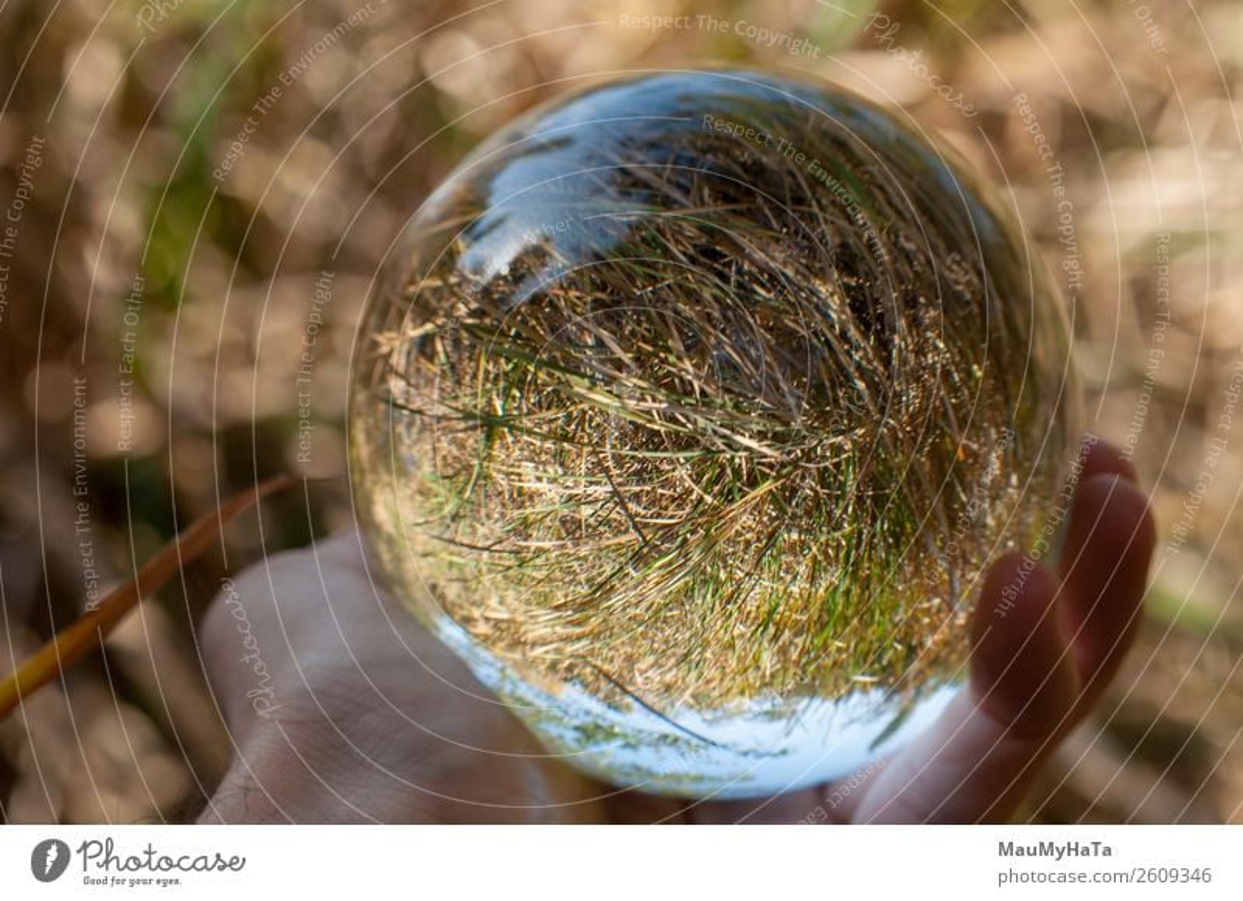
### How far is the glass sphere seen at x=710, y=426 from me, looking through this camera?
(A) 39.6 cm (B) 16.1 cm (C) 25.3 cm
(B) 16.1 cm

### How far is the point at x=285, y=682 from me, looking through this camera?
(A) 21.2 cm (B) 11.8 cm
(A) 21.2 cm

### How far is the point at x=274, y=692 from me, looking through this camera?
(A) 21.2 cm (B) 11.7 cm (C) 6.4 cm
(A) 21.2 cm

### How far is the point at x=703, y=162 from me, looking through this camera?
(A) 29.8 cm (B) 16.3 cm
(B) 16.3 cm

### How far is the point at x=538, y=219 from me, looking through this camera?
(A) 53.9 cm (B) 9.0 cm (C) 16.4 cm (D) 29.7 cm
(C) 16.4 cm

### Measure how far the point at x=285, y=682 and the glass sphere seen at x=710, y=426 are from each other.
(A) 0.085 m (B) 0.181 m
(A) 0.085 m

